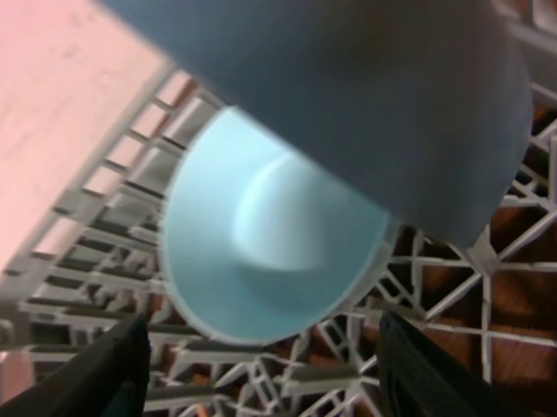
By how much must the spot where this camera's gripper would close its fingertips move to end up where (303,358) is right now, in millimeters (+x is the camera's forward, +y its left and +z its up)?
(166, -21, -70)

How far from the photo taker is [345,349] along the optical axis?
0.248 meters

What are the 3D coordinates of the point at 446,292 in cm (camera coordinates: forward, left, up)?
(22.9, -10.0, -5.0)

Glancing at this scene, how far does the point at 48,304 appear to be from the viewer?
16.02 inches

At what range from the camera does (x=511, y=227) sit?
0.221 metres

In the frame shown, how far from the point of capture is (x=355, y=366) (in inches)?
9.42

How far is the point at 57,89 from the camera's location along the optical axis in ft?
1.284

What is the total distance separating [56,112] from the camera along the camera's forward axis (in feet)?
1.318

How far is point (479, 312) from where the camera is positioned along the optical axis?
0.718 ft

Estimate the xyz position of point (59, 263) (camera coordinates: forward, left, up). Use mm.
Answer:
(402, 240, -60)

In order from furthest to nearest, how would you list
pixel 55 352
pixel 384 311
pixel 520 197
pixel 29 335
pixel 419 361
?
pixel 29 335 → pixel 55 352 → pixel 384 311 → pixel 520 197 → pixel 419 361

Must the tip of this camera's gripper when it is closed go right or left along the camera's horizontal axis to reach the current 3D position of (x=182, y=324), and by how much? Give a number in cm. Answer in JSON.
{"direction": "left", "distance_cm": 8.3}

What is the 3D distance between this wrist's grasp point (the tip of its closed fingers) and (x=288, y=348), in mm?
187

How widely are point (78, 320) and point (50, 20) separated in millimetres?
310

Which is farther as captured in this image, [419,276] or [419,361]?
[419,276]

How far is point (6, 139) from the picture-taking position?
386 millimetres

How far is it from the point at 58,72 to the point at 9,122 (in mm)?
73

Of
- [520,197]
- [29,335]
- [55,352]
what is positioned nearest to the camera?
[520,197]

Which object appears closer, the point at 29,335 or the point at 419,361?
the point at 419,361

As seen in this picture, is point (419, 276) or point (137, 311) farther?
point (137, 311)

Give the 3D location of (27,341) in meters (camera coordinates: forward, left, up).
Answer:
(0.377, 0.260, -0.138)

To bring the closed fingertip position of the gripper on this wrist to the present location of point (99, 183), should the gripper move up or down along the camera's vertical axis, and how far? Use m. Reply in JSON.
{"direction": "up", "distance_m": 0.059}

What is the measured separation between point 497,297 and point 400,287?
0.052 metres

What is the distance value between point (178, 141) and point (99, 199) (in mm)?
99

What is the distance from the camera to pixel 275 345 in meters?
0.275

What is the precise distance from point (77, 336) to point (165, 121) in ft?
0.836

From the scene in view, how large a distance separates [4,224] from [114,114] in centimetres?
18.3
